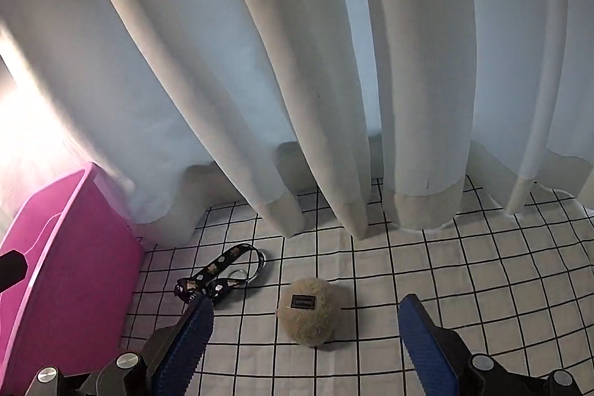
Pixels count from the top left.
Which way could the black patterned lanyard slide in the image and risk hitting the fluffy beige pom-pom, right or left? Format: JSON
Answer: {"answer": "right"}
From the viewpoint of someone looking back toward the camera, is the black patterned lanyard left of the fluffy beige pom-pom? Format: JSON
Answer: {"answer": "no"}
